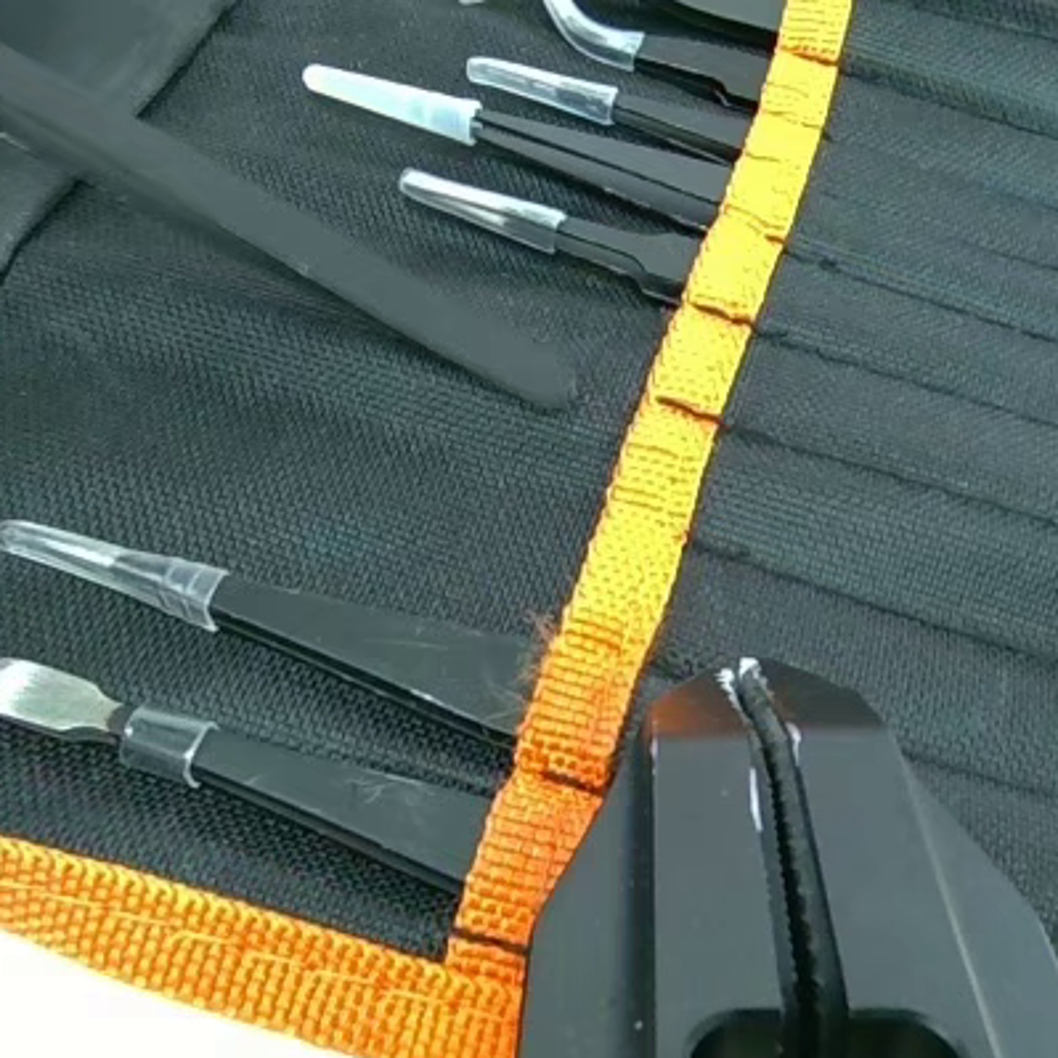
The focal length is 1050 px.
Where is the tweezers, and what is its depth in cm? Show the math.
Position in the image: (682, 186)
Opposite edges: (319, 95), (720, 198)
Size in the image = √((720 - 319)² + (198 - 95)²) = 414 px
True size ≈ 5.9 cm
Distance = focal length × true size / size in the image = 1050 × 5.9 / 414 = 15.0 cm
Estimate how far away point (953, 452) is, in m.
0.12
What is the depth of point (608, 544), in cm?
11.4
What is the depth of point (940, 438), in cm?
12.5
